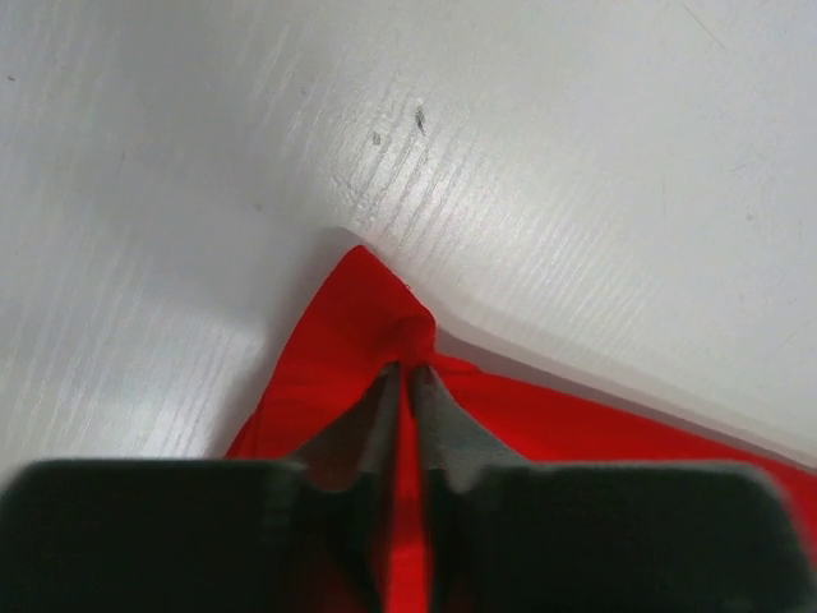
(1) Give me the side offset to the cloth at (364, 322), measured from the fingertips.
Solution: left: 1.3cm
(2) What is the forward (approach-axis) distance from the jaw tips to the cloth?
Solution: 1.7cm
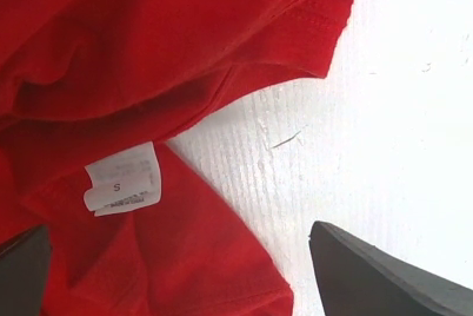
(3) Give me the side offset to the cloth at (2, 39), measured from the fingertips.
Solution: left: 4.0cm
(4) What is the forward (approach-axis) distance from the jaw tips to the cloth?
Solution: 1.1cm
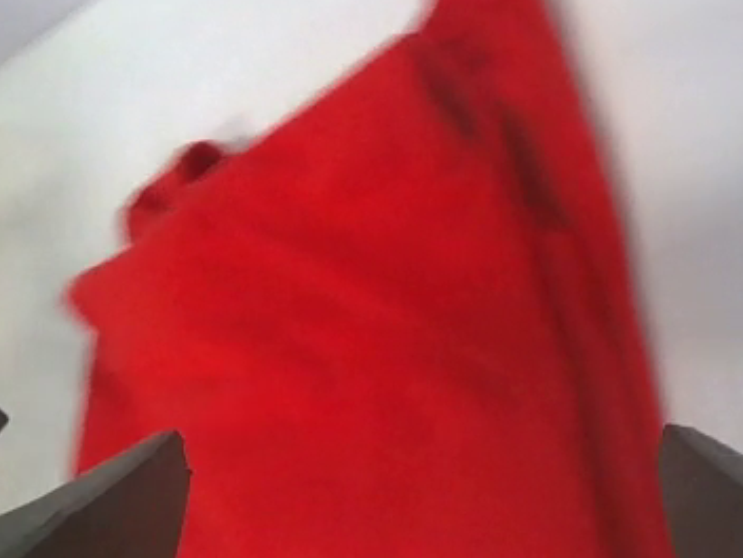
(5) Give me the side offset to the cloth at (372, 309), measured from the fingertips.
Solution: left: 1.4cm
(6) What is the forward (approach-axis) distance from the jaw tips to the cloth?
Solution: 7.7cm
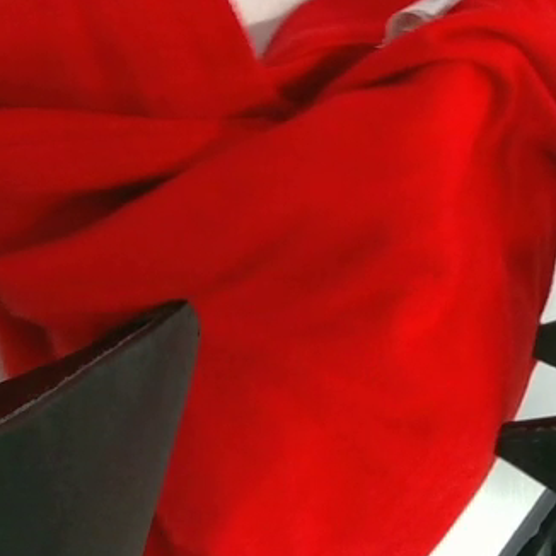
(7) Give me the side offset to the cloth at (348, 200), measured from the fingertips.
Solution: left: 0.6cm
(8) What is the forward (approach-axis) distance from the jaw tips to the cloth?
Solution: 2.5cm
